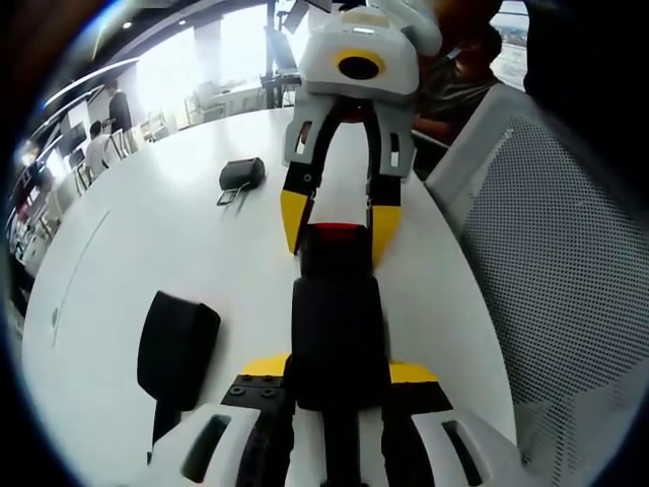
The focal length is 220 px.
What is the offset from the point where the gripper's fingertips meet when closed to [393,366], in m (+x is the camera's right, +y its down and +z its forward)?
(0.025, -0.006, -0.023)

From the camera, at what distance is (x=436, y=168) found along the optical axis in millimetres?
246

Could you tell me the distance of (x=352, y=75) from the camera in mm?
98

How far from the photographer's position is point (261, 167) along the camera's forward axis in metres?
0.238

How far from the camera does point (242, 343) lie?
0.126 metres

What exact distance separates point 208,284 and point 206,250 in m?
0.040

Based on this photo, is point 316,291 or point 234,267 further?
point 234,267

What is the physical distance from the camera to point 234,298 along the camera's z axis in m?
0.146

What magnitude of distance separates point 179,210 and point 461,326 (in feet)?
1.044

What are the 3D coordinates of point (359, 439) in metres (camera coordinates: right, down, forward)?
(0.014, 0.103, 0.090)

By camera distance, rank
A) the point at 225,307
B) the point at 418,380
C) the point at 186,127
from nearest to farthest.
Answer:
the point at 418,380 < the point at 225,307 < the point at 186,127

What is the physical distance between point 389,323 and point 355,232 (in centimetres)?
6.7

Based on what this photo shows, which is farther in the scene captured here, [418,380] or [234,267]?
[234,267]

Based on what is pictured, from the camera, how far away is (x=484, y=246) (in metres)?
0.184

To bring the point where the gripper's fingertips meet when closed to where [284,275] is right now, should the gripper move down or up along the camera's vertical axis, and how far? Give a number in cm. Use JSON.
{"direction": "up", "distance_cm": 4.6}

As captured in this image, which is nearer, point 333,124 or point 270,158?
point 333,124

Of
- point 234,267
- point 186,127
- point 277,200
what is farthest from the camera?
point 186,127

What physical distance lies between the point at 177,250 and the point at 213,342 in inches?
4.37

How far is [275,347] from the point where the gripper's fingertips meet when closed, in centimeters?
4.3

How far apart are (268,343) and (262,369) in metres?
0.045

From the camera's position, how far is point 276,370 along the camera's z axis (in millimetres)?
85

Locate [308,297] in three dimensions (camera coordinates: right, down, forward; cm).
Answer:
(-1.5, 2.2, 11.9)

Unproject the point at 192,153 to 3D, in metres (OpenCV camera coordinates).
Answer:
(-0.292, -0.216, 0.329)

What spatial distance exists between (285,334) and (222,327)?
1.85 inches

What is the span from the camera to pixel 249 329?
133mm

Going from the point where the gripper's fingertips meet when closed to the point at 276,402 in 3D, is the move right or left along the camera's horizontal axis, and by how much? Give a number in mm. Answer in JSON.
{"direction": "left", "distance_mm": 24}

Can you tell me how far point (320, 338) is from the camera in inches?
4.08
